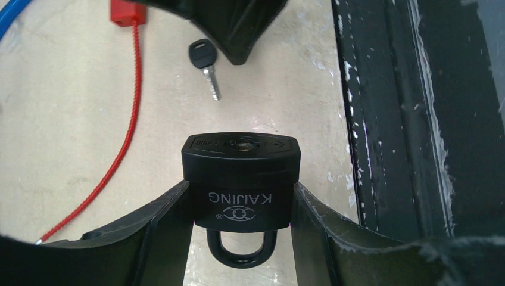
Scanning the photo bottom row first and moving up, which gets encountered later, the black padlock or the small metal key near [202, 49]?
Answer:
the small metal key
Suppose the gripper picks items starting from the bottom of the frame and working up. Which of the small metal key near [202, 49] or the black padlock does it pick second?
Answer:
the small metal key
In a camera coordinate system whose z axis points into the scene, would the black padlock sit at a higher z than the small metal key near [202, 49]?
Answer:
no
